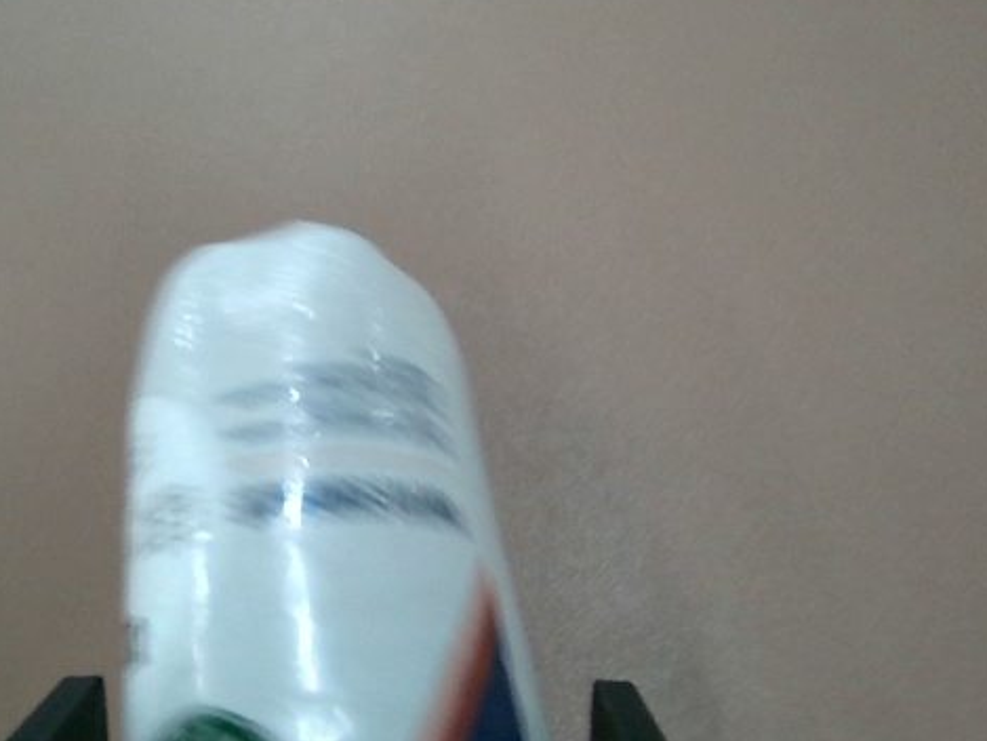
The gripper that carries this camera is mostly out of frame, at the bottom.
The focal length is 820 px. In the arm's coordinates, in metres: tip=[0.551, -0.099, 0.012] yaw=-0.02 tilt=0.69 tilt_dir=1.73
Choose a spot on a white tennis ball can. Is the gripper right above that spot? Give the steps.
White tennis ball can: pixel (320, 617)
Spot straight below the gripper: (348, 725)
Error right in the image ≈ 0.009 m (measured parallel to the ground, though from here the point appears left of the landing spot)
Error up in the image ≈ 0.000 m
Image right, in the arm's axes = (cos(yaw), sin(yaw)) = (cos(-0.02), sin(-0.02)) = (1.000, -0.020)
Image up, in the arm's axes = (-sin(yaw), cos(yaw)) = (0.020, 1.000)
Move = error right × image right + error up × image up = 0.009 × (1.000, -0.020) + 0.000 × (0.020, 1.000) = (0.009, 0.000) m
Target = tip + move = (0.551, -0.099) + (0.009, 0.000) = (0.560, -0.099) m
Distance to move = √(0.009² + 0.000²) = 0.009 m
Lined up (within 0.02 m)? 0.009 < 0.02, so yes
